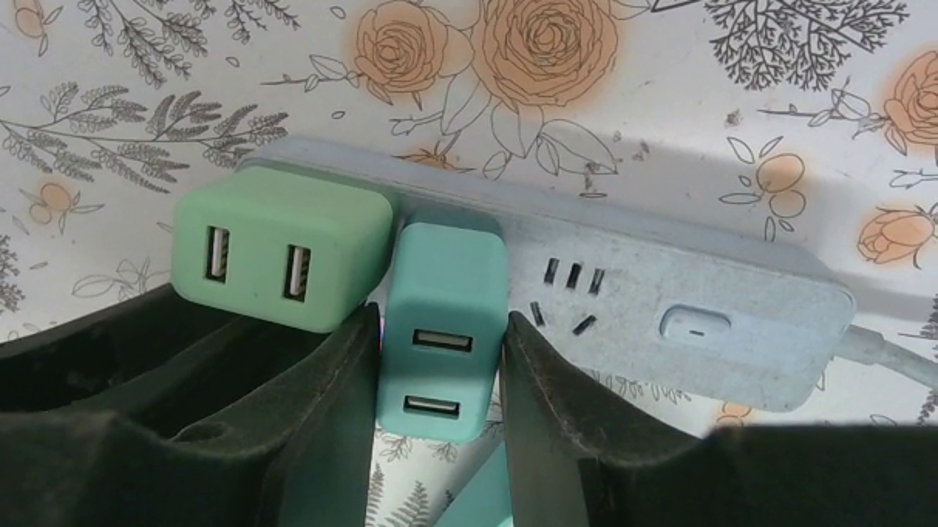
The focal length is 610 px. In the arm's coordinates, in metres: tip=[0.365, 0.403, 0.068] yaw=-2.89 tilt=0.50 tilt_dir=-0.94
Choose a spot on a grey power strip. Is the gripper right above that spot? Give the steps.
Grey power strip: pixel (691, 302)
Where the gripper would land: (439, 322)
Gap right in the image ≈ 0.064 m
Gap up in the image ≈ -0.002 m
Image right, in the arm's axes = (cos(yaw), sin(yaw)) = (cos(-2.89), sin(-2.89)) = (-0.969, -0.249)
Image up, in the arm's axes = (-sin(yaw), cos(yaw)) = (0.249, -0.969)
Move = gap right × image right + gap up × image up = 0.064 × (-0.969, -0.249) + (-0.002) × (0.249, -0.969) = (-0.063, -0.014) m
Target = tip + move = (0.365, 0.403) + (-0.063, -0.014) = (0.302, 0.389) m
Length of the move = √((-0.063)² + (-0.014)²) = 0.065 m
Lined up (within 0.02 m)? 0.065 ≥ 0.02, so no
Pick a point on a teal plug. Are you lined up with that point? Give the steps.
Teal plug: pixel (441, 286)
Where the gripper would land: (439, 322)
Gap right in the image ≈ 0.004 m
Gap up in the image ≈ 0.018 m
Image right, in the arm's axes = (cos(yaw), sin(yaw)) = (cos(-2.89), sin(-2.89)) = (-0.969, -0.249)
Image up, in the arm's axes = (-sin(yaw), cos(yaw)) = (0.249, -0.969)
Move = gap right × image right + gap up × image up = 0.004 × (-0.969, -0.249) + 0.018 × (0.249, -0.969) = (0.001, -0.018) m
Target = tip + move = (0.365, 0.403) + (0.001, -0.018) = (0.366, 0.385) m
Length of the move = √(0.001² + (-0.018)²) = 0.018 m
Lined up (within 0.02 m)? 0.018 < 0.02, so yes
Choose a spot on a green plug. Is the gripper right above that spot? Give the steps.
Green plug: pixel (277, 255)
Where the gripper would land: (439, 322)
Gap right in the image ≈ -0.030 m
Gap up in the image ≈ 0.024 m
Image right, in the arm's axes = (cos(yaw), sin(yaw)) = (cos(-2.89), sin(-2.89)) = (-0.969, -0.249)
Image up, in the arm's axes = (-sin(yaw), cos(yaw)) = (0.249, -0.969)
Move = gap right × image right + gap up × image up = -0.030 × (-0.969, -0.249) + 0.024 × (0.249, -0.969) = (0.035, -0.016) m
Target = tip + move = (0.365, 0.403) + (0.035, -0.016) = (0.400, 0.387) m
Length of the move = √(0.035² + (-0.016)²) = 0.038 m
Lined up (within 0.02 m)? 0.038 ≥ 0.02, so no
